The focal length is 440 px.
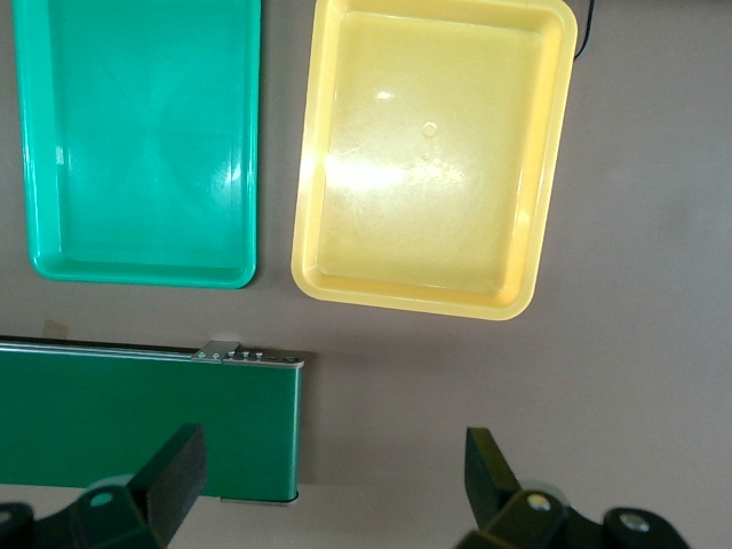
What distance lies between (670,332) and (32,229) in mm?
733

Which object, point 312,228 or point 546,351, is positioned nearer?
point 312,228

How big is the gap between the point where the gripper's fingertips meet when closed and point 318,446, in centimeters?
40.6

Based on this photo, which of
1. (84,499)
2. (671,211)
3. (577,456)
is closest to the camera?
(84,499)

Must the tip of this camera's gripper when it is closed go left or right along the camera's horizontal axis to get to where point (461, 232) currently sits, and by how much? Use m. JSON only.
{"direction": "right", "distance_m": 0.114}

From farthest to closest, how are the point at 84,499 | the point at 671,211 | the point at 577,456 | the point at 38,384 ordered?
the point at 577,456 → the point at 671,211 → the point at 38,384 → the point at 84,499

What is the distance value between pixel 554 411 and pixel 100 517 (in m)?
0.524

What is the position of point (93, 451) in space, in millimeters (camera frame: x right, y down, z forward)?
(-294, 186, 467)

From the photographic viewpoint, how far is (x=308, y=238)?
0.480 m

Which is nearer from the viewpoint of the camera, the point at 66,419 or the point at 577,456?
the point at 66,419

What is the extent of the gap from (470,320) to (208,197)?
33.0 cm

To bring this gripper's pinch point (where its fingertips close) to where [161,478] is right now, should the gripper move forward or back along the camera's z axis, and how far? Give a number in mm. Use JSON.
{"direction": "back", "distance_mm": 46}

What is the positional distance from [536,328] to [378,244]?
8.25 inches

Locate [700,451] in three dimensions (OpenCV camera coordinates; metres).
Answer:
(0.402, 0.212, 0.532)

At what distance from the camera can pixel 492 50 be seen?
469mm

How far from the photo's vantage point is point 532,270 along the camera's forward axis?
0.474 m

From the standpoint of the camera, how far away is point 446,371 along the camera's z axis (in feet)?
1.713

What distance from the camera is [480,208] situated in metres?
0.492

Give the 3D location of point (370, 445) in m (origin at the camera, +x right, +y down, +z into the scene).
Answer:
(0.001, 0.206, 0.537)

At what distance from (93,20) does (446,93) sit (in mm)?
389

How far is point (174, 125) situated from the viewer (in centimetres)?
48.7

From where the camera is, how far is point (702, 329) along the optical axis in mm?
511

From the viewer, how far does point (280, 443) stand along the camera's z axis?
18.34 inches

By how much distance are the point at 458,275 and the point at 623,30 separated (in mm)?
313

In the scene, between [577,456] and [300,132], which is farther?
[577,456]

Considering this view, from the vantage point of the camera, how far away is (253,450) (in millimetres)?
466

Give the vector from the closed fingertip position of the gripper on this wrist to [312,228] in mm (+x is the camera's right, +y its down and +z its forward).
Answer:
(-51, -112, 321)
